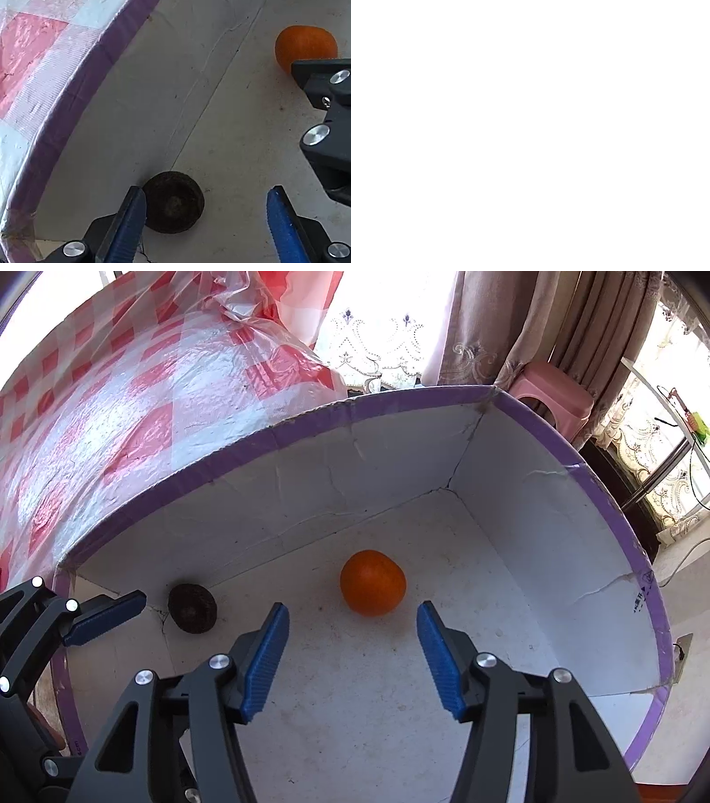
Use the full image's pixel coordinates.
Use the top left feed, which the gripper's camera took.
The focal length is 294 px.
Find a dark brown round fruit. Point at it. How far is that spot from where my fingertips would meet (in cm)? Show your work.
Where the fingertips would meet: at (204, 198), depth ≈ 13.1 cm
Dark brown round fruit: at (174, 201), depth ≈ 17.2 cm
Ahead = object depth − fingertip depth = 17.2 − 13.1 = 4.1 cm
Right of the fingertips ≈ -1.8 cm
Down from the fingertips ≈ 1.3 cm
Total distance = √(ahead² + right² + down²) = √(4.1² + (-1.8)² + 1.3²) = 4.7 cm
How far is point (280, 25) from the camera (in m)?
0.236
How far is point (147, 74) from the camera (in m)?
0.142
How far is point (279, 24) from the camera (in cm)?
23.7
